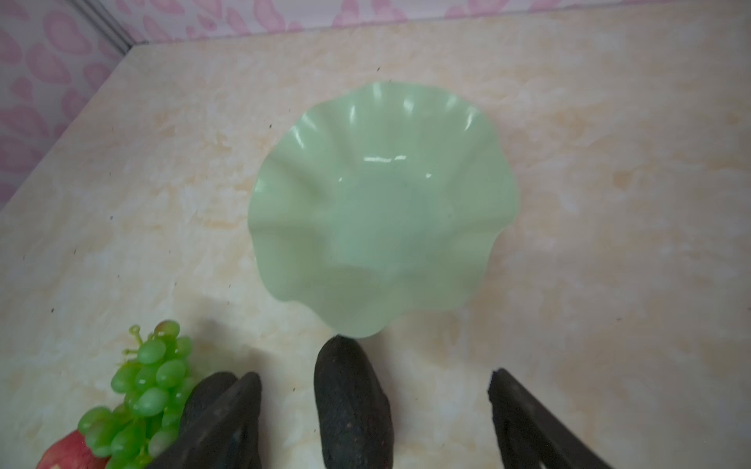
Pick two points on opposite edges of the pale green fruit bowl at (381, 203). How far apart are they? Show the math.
True size ≈ 21.3 cm
Edges: (253, 247), (508, 164)
Apparent size = √((508 − 253)² + (247 − 164)²) = 268 px
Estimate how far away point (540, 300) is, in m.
0.217
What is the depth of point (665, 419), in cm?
17.4
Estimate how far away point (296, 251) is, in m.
0.243
